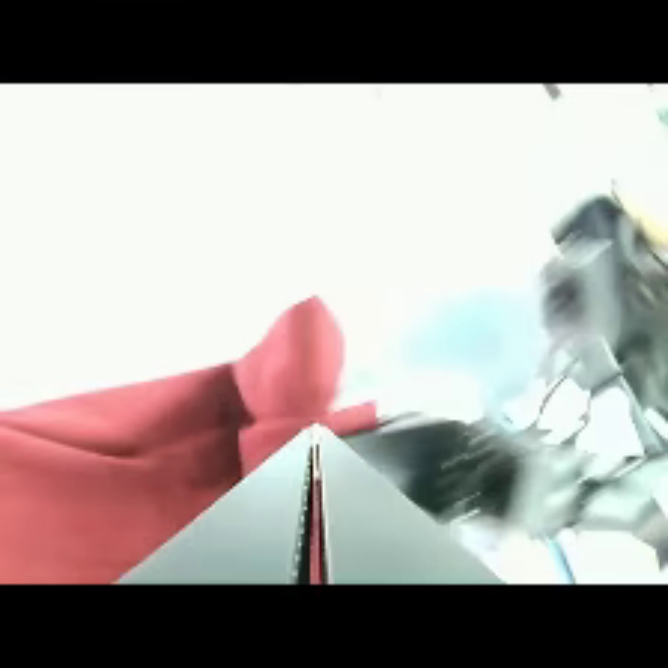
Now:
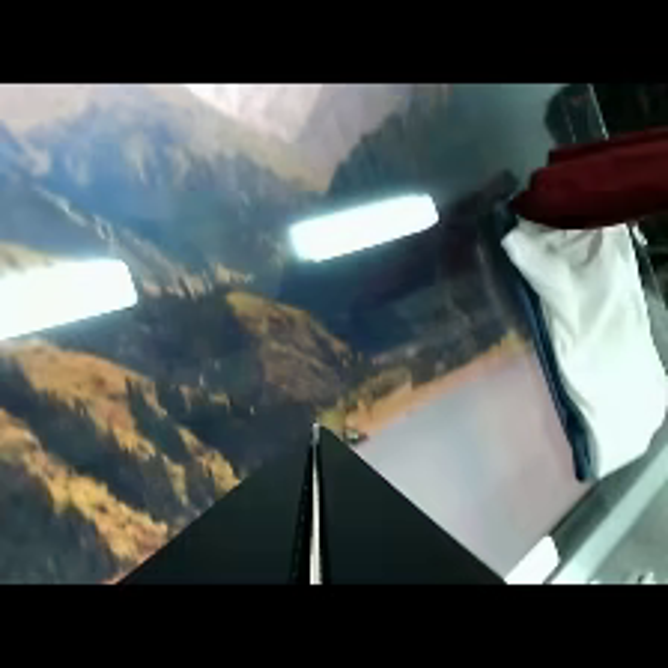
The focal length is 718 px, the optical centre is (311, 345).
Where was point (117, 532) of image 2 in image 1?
out of view
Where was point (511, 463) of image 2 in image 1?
out of view
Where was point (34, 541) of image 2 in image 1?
out of view
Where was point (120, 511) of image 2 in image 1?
out of view
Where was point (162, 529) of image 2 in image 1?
out of view
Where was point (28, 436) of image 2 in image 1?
out of view
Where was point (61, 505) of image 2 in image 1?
out of view
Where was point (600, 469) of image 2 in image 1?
out of view
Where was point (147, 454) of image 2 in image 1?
out of view
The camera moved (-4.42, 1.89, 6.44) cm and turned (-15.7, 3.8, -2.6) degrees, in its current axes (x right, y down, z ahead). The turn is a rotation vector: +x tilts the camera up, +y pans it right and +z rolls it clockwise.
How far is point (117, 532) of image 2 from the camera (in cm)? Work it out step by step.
In image 1: out of view, so can't triangulate
Depth ~ 44.7 cm
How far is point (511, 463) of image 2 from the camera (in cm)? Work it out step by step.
In image 1: out of view, so can't triangulate
Depth ~ 76.1 cm
